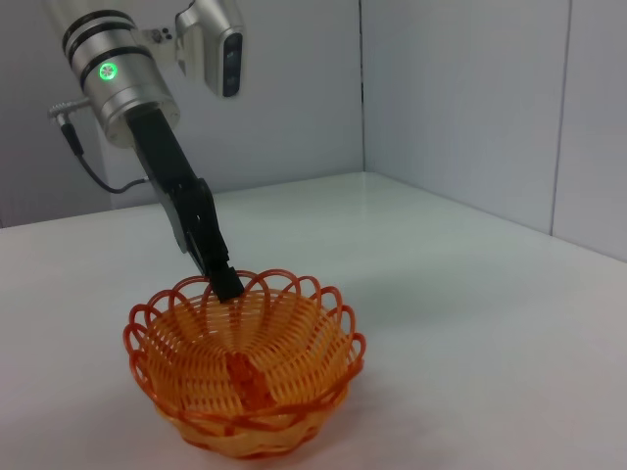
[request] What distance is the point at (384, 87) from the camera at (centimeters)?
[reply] 86.9 cm
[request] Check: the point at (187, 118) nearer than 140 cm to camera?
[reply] Yes
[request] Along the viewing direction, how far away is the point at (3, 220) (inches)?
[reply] 37.6 in
